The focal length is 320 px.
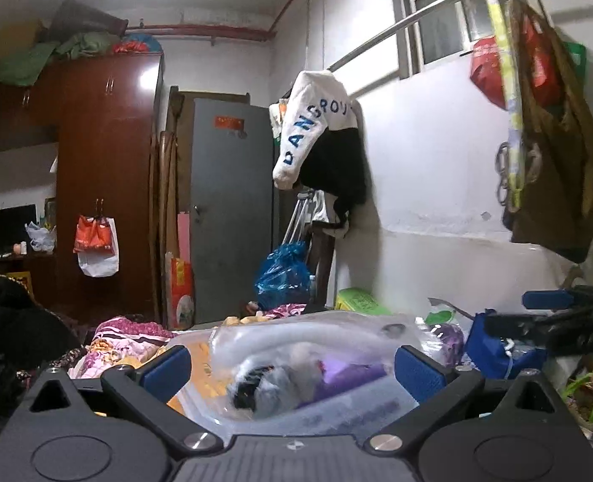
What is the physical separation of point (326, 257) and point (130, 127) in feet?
5.59

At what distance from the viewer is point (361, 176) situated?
1466 millimetres

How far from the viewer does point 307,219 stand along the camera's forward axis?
6.008ft

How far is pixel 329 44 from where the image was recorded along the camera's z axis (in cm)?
177.7

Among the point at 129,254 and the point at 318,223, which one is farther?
the point at 129,254

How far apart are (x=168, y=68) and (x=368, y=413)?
10.498ft

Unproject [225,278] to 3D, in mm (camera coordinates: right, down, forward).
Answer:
(-619, 319, 2690)

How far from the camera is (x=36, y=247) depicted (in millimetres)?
1843

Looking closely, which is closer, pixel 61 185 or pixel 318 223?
pixel 318 223

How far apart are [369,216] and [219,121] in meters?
1.75

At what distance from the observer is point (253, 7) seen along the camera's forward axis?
2460 mm

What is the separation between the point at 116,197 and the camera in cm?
202.4

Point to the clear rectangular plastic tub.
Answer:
[334,412]

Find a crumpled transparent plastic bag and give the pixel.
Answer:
[292, 340]

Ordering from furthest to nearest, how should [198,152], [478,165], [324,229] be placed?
[198,152]
[324,229]
[478,165]

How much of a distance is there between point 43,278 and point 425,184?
8.486 ft

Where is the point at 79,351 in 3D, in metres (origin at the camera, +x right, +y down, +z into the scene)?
(-0.875, 0.417, 0.983)

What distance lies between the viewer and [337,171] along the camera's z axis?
4.546 ft

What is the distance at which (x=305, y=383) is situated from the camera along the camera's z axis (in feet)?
0.88
